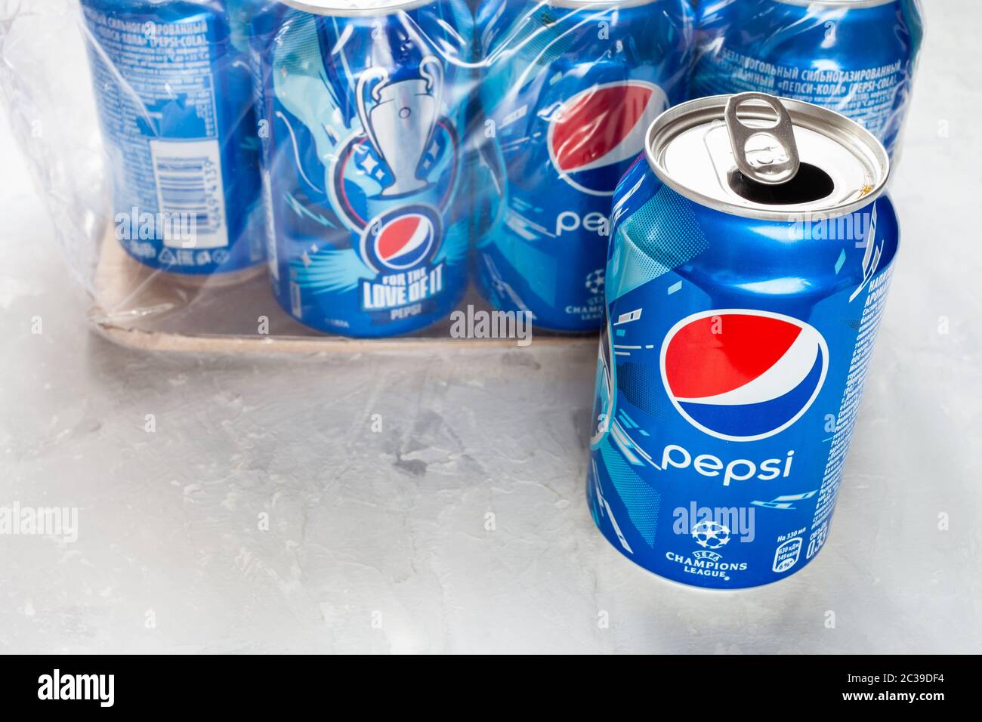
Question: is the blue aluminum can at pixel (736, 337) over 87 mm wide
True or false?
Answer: False

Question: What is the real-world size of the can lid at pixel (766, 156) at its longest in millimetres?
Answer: About 55 mm

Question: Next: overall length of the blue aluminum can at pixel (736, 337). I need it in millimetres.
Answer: About 112 mm

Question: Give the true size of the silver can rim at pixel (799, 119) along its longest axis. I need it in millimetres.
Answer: About 57 mm

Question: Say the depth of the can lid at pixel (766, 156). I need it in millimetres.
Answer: About 406 mm

